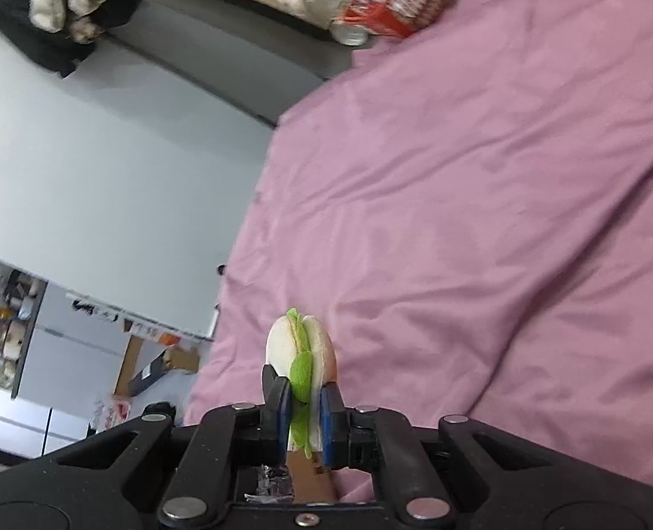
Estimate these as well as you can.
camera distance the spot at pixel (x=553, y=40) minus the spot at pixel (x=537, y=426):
77 mm
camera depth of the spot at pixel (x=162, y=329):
1787 mm
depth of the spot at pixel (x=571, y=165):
235 mm
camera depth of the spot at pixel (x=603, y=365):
178 mm
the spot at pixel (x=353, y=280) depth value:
382 mm
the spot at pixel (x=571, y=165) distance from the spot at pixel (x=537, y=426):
167 mm
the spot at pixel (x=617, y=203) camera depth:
193 mm
